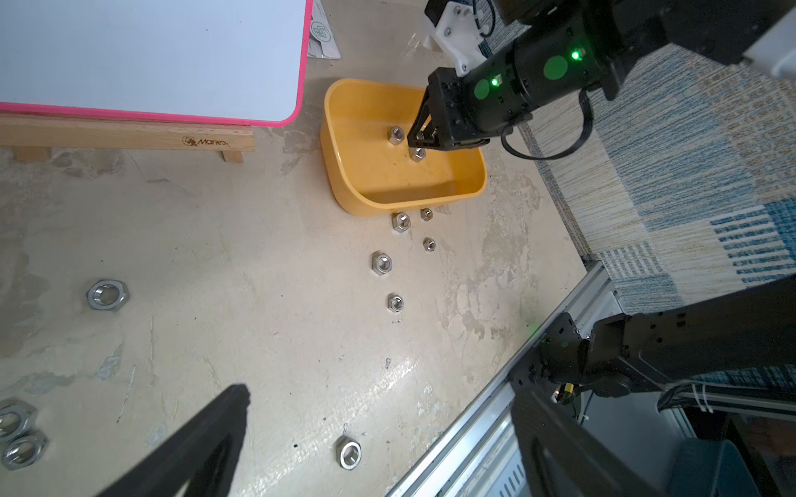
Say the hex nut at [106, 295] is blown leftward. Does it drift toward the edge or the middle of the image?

the edge

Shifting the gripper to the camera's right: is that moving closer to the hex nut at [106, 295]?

no

